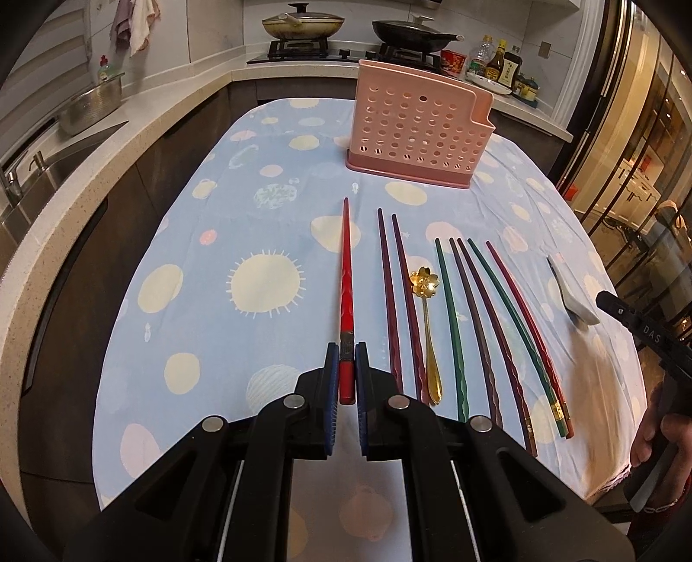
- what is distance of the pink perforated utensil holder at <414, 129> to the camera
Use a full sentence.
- The image puts the pink perforated utensil holder at <414, 129> at a depth of 282mm.
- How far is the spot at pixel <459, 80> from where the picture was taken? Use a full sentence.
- The distance from the camera to the spot at pixel <459, 80> is 695mm.
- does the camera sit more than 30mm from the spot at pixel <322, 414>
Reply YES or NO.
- YES
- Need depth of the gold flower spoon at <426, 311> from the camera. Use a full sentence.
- The z-distance from the camera to the gold flower spoon at <426, 311> is 222mm.
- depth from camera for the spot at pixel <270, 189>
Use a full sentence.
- The range from the camera to the spot at pixel <270, 189> is 294mm.
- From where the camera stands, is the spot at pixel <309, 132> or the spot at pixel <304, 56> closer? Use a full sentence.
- Depth-wise, of the spot at pixel <309, 132> and the spot at pixel <304, 56>, the nearer is the spot at pixel <309, 132>.
